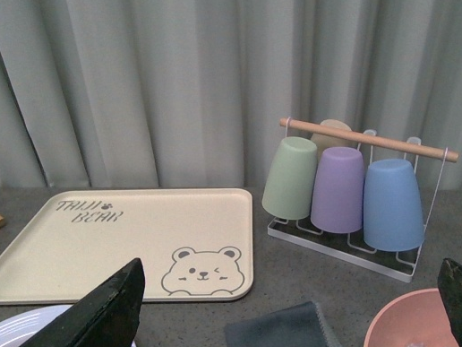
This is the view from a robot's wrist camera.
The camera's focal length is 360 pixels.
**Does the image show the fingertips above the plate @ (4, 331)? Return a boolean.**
True

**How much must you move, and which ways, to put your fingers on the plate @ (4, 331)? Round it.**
Left: 12 inches, down: 11 inches, forward: 7 inches

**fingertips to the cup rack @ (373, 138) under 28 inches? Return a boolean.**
True

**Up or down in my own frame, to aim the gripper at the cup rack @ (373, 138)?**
Down

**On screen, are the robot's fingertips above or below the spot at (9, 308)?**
Above

